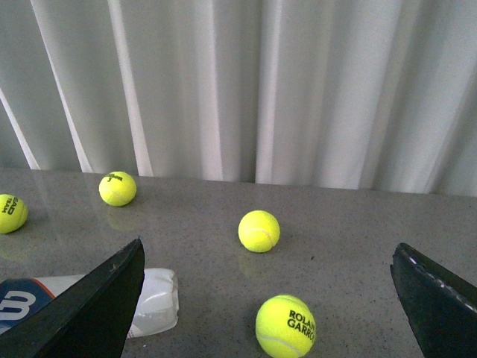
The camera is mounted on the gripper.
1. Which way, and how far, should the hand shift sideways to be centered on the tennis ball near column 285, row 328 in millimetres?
right: 40
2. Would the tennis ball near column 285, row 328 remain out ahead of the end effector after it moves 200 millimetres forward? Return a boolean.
false
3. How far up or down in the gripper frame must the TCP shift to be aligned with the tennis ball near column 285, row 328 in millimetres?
down: 212
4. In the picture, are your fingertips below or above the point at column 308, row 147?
below
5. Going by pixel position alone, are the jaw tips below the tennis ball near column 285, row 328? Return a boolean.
false
